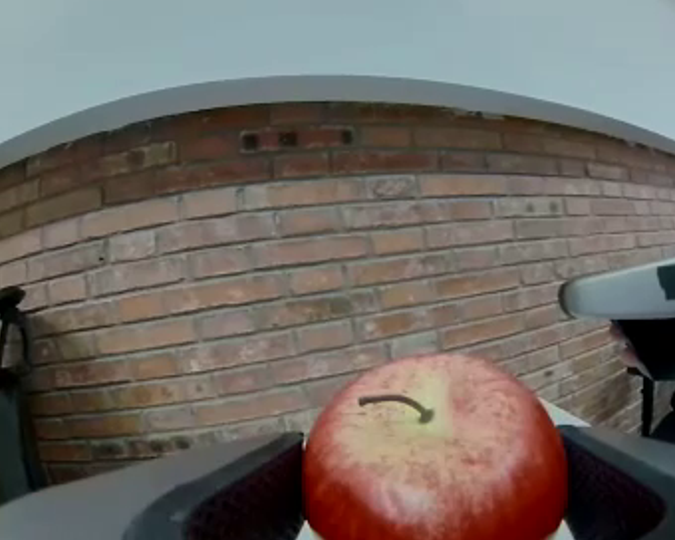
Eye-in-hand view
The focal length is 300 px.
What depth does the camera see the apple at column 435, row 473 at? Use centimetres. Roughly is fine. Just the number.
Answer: 5
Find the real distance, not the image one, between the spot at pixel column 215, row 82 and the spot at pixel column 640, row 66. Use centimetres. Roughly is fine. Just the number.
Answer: 118
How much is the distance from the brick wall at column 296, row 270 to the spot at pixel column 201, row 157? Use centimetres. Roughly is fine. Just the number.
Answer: 29
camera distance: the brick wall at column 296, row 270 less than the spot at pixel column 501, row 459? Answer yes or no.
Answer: No
